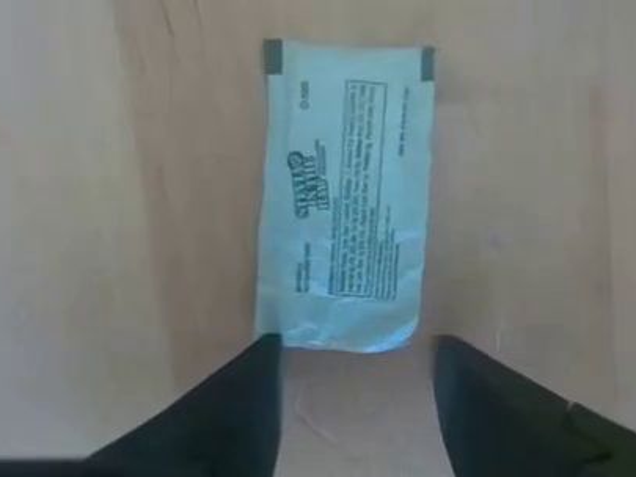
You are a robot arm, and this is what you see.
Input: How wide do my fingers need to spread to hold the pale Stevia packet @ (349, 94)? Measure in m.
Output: Roughly 0.032 meters
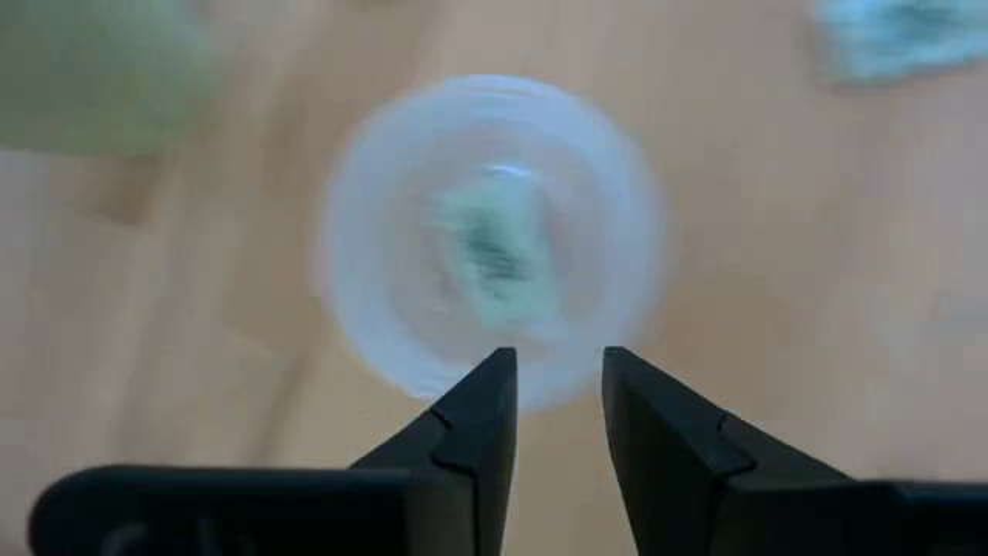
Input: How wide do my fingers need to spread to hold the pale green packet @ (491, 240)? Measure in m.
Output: Roughly 0.038 meters
